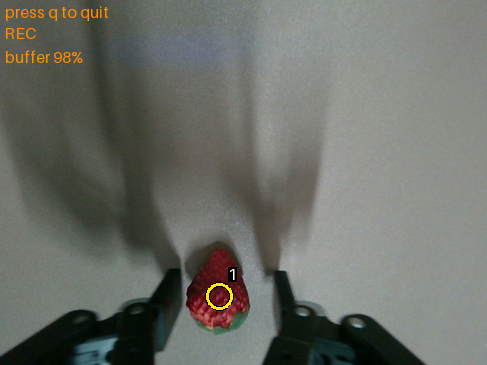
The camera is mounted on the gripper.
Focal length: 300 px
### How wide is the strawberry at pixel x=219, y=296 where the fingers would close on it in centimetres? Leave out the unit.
3.1

